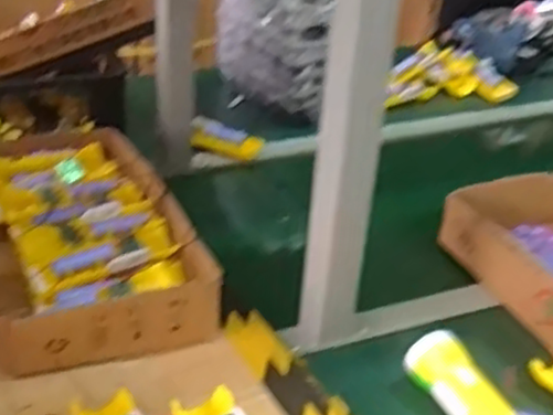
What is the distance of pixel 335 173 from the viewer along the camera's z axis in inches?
29.24

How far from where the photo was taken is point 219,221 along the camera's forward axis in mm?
1095

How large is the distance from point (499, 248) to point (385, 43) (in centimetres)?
31.3

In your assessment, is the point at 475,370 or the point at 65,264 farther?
the point at 65,264

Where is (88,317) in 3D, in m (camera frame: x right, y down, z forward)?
(-0.171, 0.100, 0.690)

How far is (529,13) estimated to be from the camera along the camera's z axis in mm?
1586

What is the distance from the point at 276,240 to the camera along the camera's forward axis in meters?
1.46

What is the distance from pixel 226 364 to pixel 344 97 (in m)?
0.28

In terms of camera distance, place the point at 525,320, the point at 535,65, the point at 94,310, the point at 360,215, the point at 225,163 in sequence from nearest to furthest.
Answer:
the point at 94,310
the point at 360,215
the point at 525,320
the point at 225,163
the point at 535,65

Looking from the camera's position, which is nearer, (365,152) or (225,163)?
(365,152)

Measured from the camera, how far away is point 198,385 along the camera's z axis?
2.376ft

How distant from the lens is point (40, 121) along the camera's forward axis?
119.7cm

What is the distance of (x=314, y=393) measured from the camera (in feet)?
2.39

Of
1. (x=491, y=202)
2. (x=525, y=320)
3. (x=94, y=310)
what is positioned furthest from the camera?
(x=491, y=202)

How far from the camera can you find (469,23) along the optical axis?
5.522 ft

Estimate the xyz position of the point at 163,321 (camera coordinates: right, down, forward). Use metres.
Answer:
(-0.109, 0.111, 0.739)

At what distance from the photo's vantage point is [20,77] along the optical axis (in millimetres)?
1141

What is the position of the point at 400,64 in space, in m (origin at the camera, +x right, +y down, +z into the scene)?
(0.230, -0.267, 1.532)

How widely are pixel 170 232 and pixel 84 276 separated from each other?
0.11 m

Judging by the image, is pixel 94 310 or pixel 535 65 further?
pixel 535 65

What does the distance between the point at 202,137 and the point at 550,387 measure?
648 millimetres

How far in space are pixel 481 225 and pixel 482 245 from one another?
2.3cm

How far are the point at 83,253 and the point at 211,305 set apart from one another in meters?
0.16
